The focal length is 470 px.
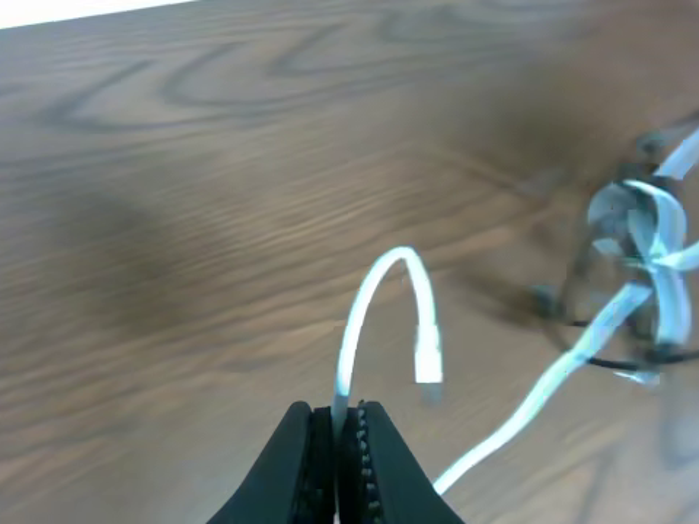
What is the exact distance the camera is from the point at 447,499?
322mm

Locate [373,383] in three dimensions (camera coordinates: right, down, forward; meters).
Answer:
(0.017, 0.088, 0.343)

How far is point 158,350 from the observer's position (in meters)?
0.312

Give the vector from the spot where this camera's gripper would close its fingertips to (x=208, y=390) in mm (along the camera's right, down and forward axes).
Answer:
(-90, 51, 215)

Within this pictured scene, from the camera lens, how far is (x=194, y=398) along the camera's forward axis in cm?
30.6

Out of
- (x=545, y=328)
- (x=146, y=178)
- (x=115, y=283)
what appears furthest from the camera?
(x=545, y=328)

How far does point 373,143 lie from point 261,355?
0.222m

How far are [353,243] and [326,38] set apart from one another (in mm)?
233

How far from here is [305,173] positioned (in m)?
0.403

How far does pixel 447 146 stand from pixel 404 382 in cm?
23.6

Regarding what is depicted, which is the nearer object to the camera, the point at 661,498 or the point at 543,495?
the point at 543,495

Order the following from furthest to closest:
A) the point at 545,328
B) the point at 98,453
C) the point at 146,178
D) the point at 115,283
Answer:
the point at 545,328
the point at 146,178
the point at 115,283
the point at 98,453

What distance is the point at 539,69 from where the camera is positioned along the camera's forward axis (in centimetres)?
55.2

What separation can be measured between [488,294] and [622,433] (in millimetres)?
150

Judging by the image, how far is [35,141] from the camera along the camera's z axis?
35.0 cm

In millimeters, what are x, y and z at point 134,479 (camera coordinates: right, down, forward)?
(-129, 130, 278)

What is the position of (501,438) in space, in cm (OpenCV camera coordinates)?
(11.2, 13.1, 35.1)

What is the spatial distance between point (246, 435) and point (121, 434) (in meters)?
0.076

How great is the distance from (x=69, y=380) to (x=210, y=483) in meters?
0.110

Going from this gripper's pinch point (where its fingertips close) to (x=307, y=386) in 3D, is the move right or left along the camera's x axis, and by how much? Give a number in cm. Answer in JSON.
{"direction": "left", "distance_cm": 2.6}

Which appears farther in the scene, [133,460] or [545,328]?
[545,328]

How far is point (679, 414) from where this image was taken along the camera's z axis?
0.402 m

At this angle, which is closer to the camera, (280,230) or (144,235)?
(144,235)

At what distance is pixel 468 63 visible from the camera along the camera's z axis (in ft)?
1.713

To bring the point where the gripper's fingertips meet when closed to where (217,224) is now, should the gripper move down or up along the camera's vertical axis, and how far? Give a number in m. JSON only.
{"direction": "up", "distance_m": 0.062}

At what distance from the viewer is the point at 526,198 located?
0.459 m

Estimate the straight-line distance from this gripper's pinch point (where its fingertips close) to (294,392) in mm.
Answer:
239
